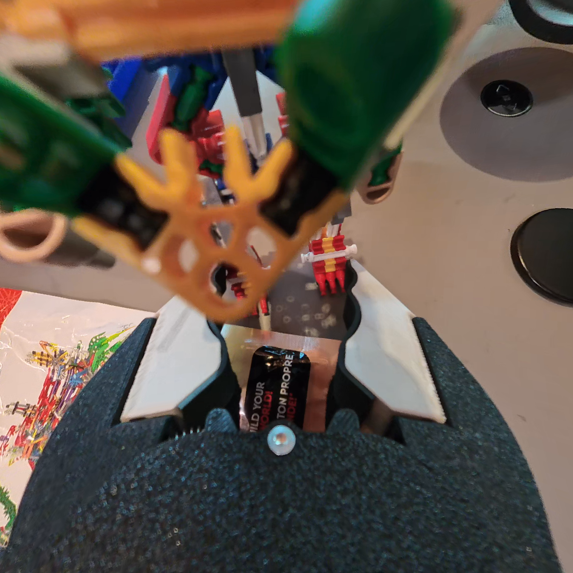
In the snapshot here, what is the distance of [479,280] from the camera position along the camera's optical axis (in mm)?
147

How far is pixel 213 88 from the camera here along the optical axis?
0.062m

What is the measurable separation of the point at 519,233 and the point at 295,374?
16.1 centimetres

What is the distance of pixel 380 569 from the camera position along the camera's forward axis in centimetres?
3.6

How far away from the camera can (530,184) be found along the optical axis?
0.523 feet

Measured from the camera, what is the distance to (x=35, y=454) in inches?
5.39

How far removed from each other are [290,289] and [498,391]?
0.128 m

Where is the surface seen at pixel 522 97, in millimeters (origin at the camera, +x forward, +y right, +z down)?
(176, 173, -139)

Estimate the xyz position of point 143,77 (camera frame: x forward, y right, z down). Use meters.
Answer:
(0.212, -0.126, -0.184)

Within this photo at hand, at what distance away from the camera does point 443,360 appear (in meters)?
0.073

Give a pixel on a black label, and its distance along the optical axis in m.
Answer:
(277, 387), 0.132 m

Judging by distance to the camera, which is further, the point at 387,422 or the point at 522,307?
the point at 522,307

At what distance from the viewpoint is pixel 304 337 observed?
0.480ft

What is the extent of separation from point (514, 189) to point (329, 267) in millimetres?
141

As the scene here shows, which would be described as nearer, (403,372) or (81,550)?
(81,550)

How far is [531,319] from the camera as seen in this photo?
0.456 feet

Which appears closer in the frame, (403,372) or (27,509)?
(27,509)

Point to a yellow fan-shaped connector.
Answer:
[217, 235]

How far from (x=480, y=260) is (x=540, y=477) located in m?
0.116
